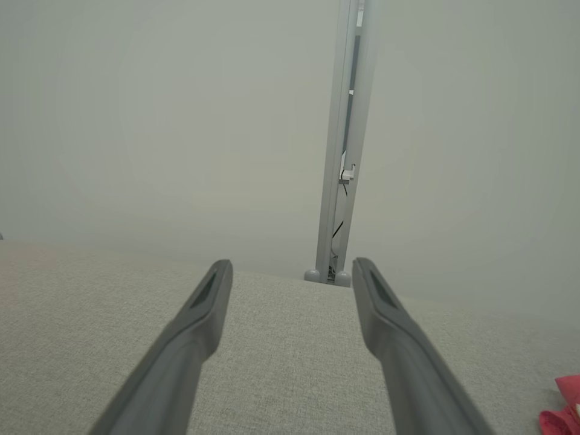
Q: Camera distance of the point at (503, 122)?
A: About 0.559 meters
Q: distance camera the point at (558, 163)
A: About 0.551 meters
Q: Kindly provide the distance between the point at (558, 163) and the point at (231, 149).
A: About 0.641 meters
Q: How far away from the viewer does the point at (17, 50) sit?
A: About 0.705 meters
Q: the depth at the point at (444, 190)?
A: About 0.609 meters
